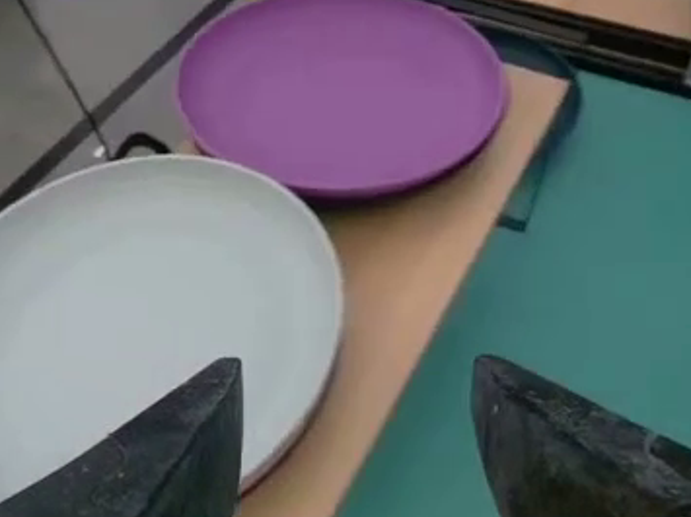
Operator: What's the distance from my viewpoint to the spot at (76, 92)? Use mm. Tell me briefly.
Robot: Roughly 2069 mm.
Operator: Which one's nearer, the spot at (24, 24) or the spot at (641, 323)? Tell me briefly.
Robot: The spot at (641, 323) is closest.
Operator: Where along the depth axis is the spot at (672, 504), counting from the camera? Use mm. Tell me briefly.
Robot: Depth: 60 mm.
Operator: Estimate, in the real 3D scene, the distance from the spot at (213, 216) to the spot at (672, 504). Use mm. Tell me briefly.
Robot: Best guess: 285 mm.
